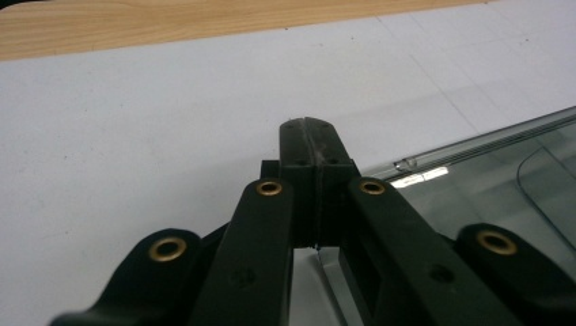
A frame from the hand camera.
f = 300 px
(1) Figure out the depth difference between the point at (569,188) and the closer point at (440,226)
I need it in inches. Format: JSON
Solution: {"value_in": 1.0}
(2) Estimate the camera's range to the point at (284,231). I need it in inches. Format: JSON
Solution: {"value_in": 2.5}
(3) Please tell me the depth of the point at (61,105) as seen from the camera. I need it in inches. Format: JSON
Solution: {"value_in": 6.1}
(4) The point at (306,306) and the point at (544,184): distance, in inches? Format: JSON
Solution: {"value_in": 6.0}
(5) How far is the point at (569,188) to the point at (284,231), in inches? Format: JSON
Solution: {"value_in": 7.5}
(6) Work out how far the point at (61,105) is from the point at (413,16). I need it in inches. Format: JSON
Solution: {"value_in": 10.2}
